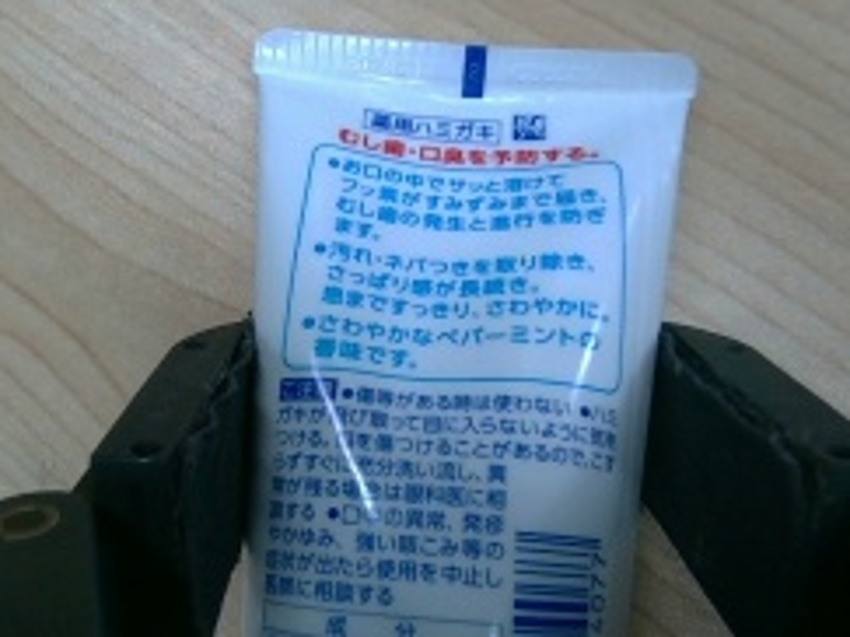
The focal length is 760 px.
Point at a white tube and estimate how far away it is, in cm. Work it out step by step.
Pixel: (466, 162)
Edges: (261, 389), (649, 397)
Span in the image = √((649 − 261)² + (397 − 389)²) = 388 px
Actual span ≈ 4.2 cm
Depth = focal length × actual span ÷ span in the image = 760 × 4.2 ÷ 388 = 8.2 cm
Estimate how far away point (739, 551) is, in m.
0.074
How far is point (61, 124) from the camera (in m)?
0.114
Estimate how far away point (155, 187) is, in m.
0.112
